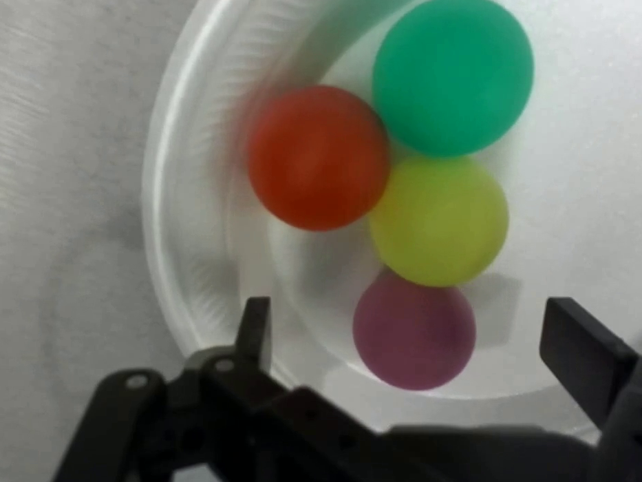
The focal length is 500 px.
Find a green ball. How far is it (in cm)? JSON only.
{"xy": [453, 76], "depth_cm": 11.6}
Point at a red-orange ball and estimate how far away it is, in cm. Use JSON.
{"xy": [318, 159], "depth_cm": 12.3}
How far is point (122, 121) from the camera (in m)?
0.15
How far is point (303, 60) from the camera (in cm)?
13.6
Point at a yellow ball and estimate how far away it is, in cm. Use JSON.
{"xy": [440, 227], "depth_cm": 13.5}
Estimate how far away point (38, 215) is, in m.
0.17
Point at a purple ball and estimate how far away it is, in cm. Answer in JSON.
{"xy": [415, 338], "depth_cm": 15.2}
